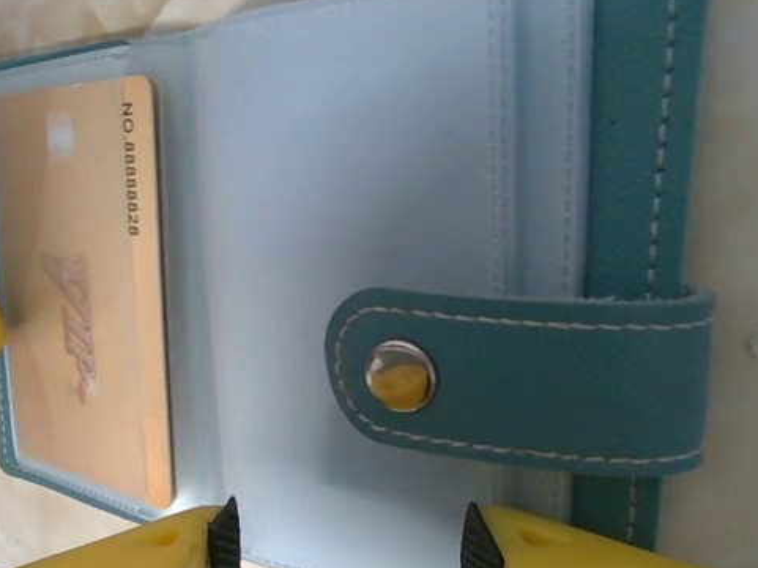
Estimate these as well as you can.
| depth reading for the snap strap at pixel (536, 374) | 7.6 centimeters |
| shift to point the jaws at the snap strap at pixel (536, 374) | right by 2.3 centimeters, then up by 3.1 centimeters |
